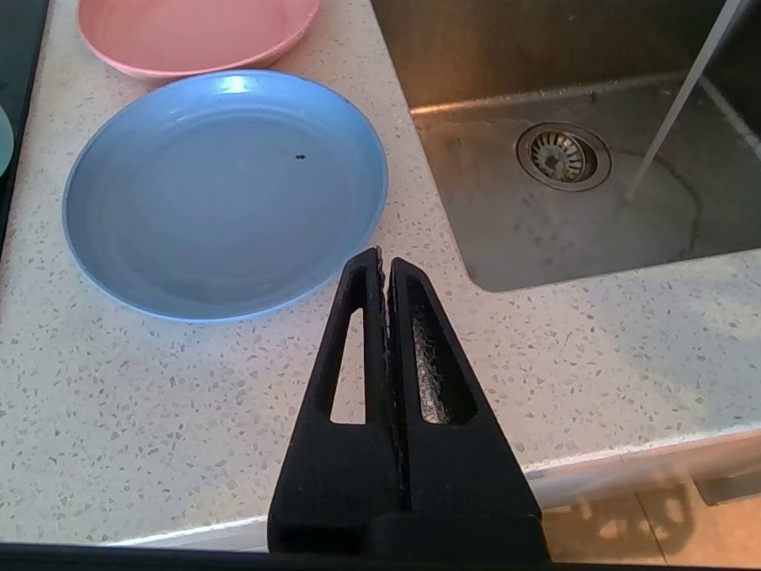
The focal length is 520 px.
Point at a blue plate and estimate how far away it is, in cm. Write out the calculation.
Location: (225, 190)
Opposite edges: (62, 226), (387, 167)
Size in the image = sqrt((387 - 62)^2 + (226 - 167)^2) = 330 px
Real size: about 20.0 cm
Distance = focal length * real size / size in the image = 520 * 20.0 / 330 = 31.5 cm
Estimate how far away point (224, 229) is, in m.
0.332
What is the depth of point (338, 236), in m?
0.319
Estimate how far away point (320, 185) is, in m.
0.344
